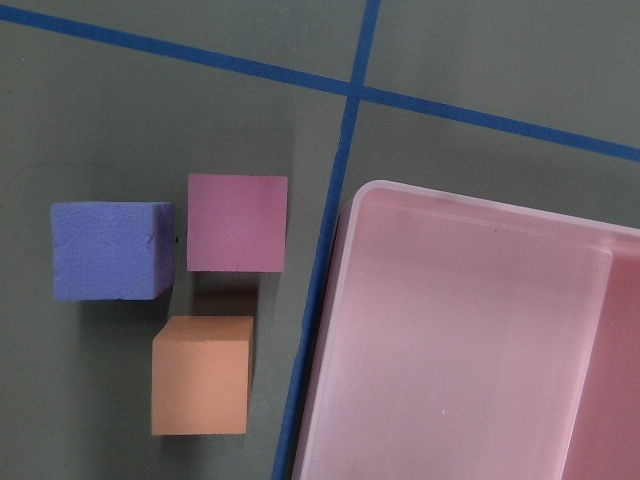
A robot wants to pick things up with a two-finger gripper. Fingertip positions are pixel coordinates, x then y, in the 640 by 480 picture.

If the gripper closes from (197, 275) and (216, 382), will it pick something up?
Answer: No

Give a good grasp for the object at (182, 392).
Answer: [[146, 371], [266, 370]]

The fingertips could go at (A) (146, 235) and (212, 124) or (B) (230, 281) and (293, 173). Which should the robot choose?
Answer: B

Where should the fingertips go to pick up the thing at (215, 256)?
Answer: [[180, 221], [300, 222]]

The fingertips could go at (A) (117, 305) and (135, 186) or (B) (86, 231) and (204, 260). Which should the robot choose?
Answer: A

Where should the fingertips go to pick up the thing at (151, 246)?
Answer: [[113, 307], [130, 183]]

